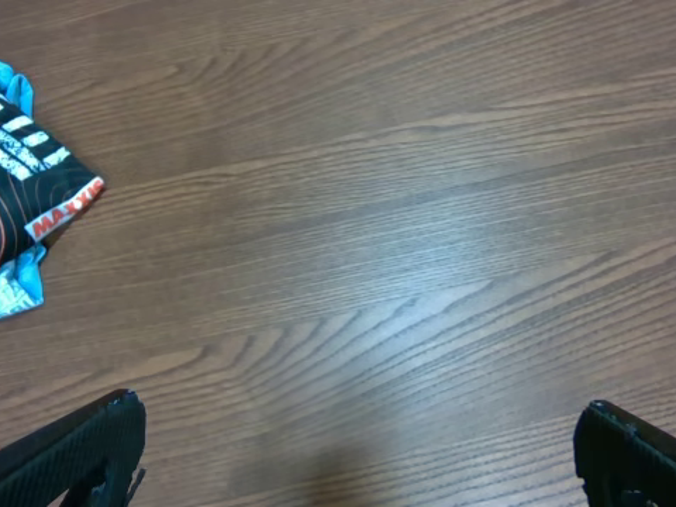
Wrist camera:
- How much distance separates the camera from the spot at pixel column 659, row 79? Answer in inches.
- 16.8 inches.
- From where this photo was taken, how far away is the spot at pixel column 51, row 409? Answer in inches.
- About 15.1 inches from the camera.
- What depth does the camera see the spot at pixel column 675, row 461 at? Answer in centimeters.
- Maybe 6.4 centimeters.
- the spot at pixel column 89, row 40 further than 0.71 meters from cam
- Nope.
